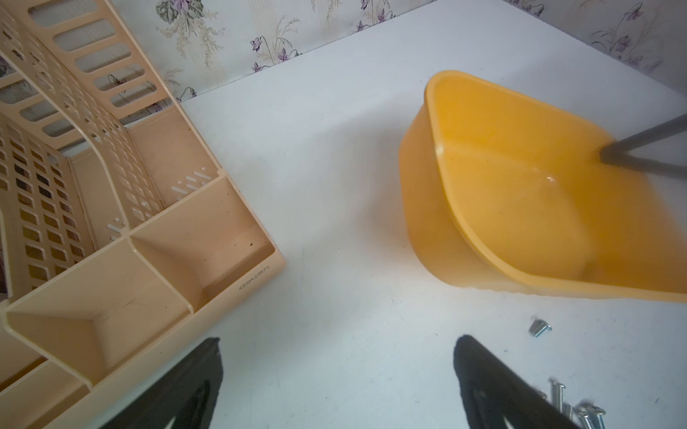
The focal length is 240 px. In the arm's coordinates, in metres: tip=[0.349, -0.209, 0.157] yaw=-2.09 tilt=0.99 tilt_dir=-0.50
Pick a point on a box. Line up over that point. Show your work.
Box: pixel (520, 208)
Where the gripper would land: (344, 353)
Error right in the image: about 0.203 m
Error up in the image: about 0.137 m
Image right, in the arm's axes = (cos(yaw), sin(yaw)) = (cos(-2.09), sin(-2.09)) = (-0.496, -0.868)
Image up, in the arm's axes = (-sin(yaw), cos(yaw)) = (0.868, -0.496)
Move = error right * image right + error up * image up = 0.203 * (-0.496, -0.868) + 0.137 * (0.868, -0.496) = (0.018, -0.244) m
Target = tip + move = (0.349, -0.209) + (0.018, -0.244) = (0.367, -0.453) m
Distance to move = sqrt(0.018^2 + (-0.244)^2) = 0.245 m
Lined up to begin with (within 0.02 m)? 0.245 >= 0.02, so no
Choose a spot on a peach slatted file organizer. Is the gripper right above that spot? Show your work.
Peach slatted file organizer: pixel (111, 230)
Where the gripper would land: (344, 353)
Error right in the image: about -0.273 m
Error up in the image: about 0.119 m
Image right, in the arm's axes = (cos(yaw), sin(yaw)) = (cos(-2.09), sin(-2.09)) = (-0.496, -0.868)
Image up, in the arm's axes = (-sin(yaw), cos(yaw)) = (0.868, -0.496)
Move = error right * image right + error up * image up = -0.273 * (-0.496, -0.868) + 0.119 * (0.868, -0.496) = (0.239, 0.178) m
Target = tip + move = (0.349, -0.209) + (0.239, 0.178) = (0.588, -0.031) m
Distance to move = sqrt(0.239^2 + 0.178^2) = 0.298 m
Lined up (within 0.02 m)? 0.298 >= 0.02, so no
